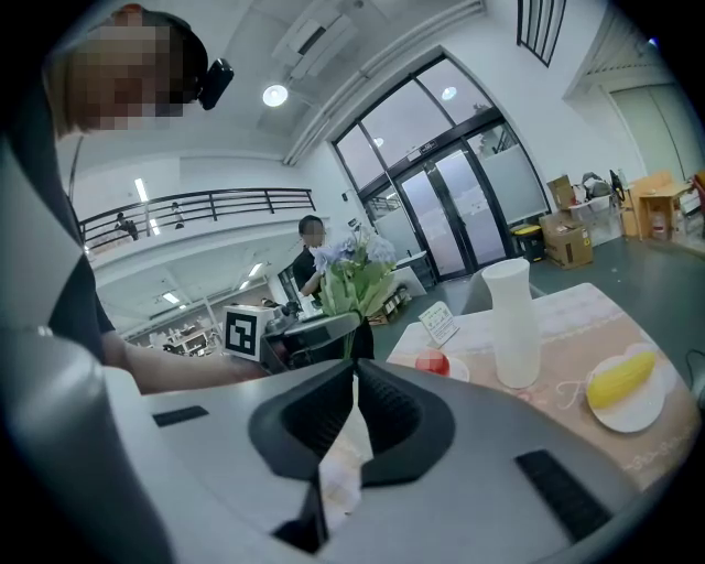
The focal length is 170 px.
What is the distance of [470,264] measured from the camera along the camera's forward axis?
294.5 centimetres

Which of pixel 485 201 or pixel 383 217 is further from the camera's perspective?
pixel 383 217

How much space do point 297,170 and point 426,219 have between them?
161.85 inches

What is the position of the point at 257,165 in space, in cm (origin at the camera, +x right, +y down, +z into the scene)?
(-258.5, -293.4, 359.2)

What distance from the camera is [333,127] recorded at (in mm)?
3397

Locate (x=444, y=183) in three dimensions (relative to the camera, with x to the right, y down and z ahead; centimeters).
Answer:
(177.4, -180.4, 277.3)

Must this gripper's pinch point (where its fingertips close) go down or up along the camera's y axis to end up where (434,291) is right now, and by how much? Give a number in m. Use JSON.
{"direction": "down", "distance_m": 0.266}

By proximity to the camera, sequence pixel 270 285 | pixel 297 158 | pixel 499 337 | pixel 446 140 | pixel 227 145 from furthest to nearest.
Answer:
pixel 270 285 > pixel 297 158 > pixel 227 145 > pixel 446 140 > pixel 499 337

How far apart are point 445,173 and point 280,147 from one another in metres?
4.644

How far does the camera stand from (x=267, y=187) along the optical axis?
11.833 ft

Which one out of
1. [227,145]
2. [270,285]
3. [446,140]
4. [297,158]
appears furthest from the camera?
[270,285]

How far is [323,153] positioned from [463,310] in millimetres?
4881

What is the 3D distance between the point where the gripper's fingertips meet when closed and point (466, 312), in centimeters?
92.6

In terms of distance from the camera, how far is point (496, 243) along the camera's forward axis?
8.327 ft

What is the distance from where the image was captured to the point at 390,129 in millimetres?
3012

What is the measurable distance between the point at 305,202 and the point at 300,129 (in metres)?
2.336

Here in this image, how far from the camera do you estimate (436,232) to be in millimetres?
3196

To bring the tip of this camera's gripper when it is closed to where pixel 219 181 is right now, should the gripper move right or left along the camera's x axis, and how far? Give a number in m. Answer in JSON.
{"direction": "left", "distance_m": 3.009}

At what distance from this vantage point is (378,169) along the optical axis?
3.511 meters

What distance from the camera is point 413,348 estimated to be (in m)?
0.526

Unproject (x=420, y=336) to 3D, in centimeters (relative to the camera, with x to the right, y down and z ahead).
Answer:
(24.8, 22.9, 57.5)

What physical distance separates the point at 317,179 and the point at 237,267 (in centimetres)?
338.7

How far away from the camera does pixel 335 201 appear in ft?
13.549

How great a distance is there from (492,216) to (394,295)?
238.0 cm

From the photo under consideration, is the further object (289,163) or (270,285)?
(270,285)

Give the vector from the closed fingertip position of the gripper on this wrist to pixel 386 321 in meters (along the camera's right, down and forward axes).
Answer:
(0.546, 0.714, 2.589)
